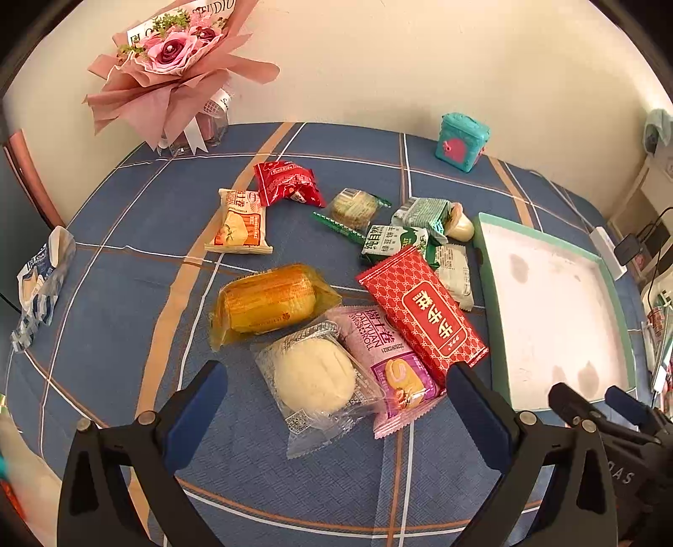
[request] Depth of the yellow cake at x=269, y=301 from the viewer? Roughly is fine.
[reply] About 19 centimetres.
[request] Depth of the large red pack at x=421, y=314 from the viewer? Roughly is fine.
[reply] About 19 centimetres.
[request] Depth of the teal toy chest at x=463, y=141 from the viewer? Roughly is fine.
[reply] About 34 centimetres.
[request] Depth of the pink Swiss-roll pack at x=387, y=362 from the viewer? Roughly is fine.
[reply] About 17 centimetres.
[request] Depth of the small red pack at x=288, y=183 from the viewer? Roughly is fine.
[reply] About 27 centimetres.
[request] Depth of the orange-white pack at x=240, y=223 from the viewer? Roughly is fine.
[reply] About 24 centimetres.
